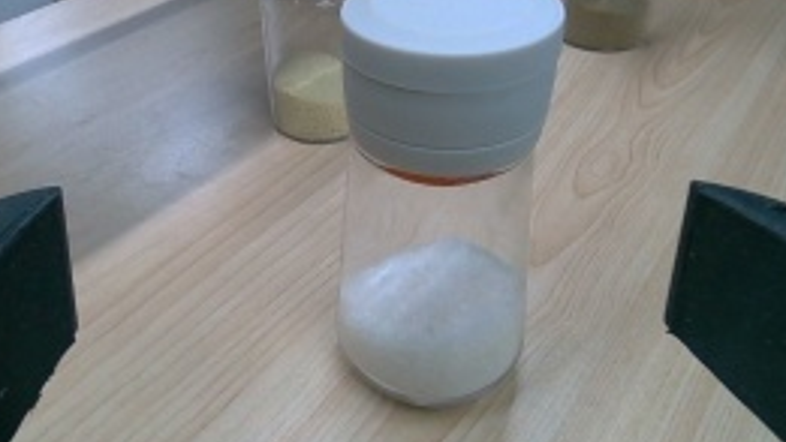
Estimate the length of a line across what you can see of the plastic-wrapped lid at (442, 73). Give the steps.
Actual size ≈ 6.1 cm
Edge pixels: (347, 73), (555, 73)
Size in the image = 555 - 347 = 208 px
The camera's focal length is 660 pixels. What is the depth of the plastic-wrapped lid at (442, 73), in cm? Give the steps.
Distance from the camera = focal length × actual size / size in the image = 660 × 6.1 / 208 = 19.4 cm
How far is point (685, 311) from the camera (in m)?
0.10
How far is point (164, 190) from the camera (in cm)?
39.6
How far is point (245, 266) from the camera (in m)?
0.34
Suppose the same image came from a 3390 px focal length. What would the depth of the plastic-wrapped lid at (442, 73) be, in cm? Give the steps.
Distance from the camera = focal length × actual size / size in the image = 3390 × 6.1 / 208 = 99.4 cm
